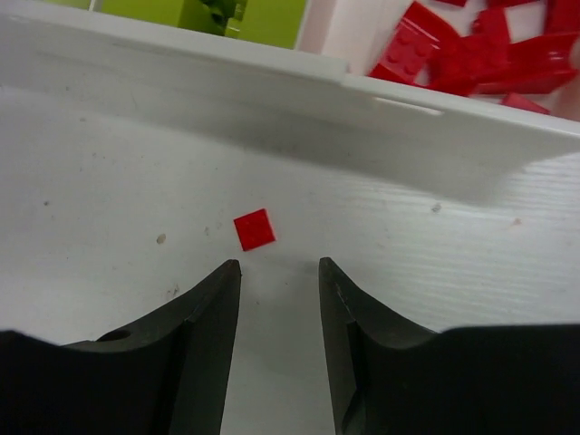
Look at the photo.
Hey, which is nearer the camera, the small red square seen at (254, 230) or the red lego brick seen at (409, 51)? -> The red lego brick.
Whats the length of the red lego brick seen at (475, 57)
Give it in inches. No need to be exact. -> 1 inch.
